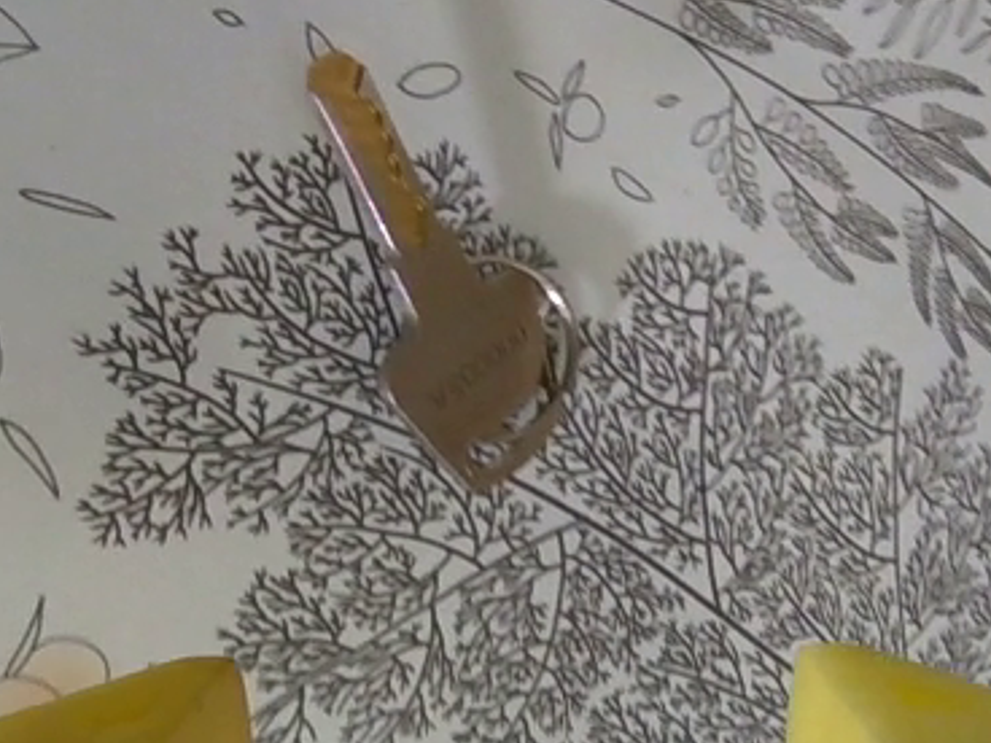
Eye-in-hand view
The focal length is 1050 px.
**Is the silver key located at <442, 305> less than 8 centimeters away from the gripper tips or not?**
yep

